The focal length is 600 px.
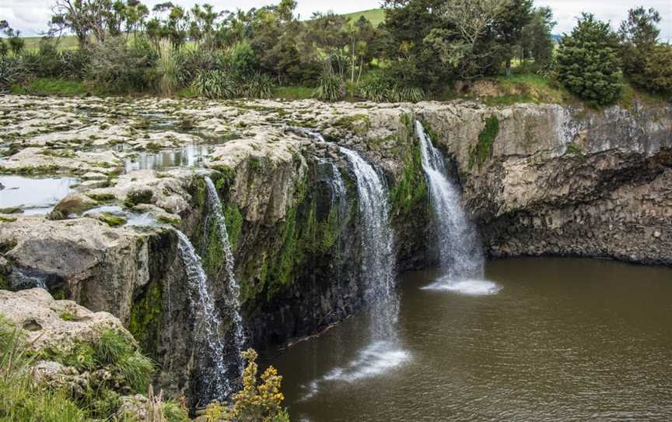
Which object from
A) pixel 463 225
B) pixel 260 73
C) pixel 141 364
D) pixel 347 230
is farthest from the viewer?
pixel 260 73

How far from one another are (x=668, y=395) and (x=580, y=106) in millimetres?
18269

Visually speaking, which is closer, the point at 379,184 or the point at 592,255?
the point at 379,184

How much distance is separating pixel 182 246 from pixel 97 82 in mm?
36157

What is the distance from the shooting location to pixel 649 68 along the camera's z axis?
32.9 m

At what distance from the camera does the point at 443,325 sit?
22.1 metres

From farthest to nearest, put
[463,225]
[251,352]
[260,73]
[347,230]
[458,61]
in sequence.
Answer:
[260,73]
[458,61]
[463,225]
[347,230]
[251,352]

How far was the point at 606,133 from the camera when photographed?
101ft

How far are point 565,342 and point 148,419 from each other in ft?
58.0

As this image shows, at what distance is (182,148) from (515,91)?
72.1 ft

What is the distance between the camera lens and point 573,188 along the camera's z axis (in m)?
30.8

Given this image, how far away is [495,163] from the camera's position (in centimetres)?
2998

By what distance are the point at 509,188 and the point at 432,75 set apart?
9.28 meters

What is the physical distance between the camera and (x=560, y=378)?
18.3 metres

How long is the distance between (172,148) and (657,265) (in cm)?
2478

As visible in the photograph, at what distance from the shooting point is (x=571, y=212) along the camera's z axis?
31.5 m

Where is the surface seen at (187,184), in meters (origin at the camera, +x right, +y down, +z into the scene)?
(-3.55, -0.64, 14.32)

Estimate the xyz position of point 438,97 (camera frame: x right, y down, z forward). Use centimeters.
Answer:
(631, -698, 3691)

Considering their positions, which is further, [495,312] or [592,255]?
[592,255]

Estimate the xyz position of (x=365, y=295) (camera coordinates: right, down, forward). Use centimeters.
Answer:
(117, 338, 2392)

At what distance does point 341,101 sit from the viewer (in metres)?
38.0

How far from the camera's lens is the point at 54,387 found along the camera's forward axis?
266 inches

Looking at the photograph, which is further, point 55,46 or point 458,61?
point 55,46
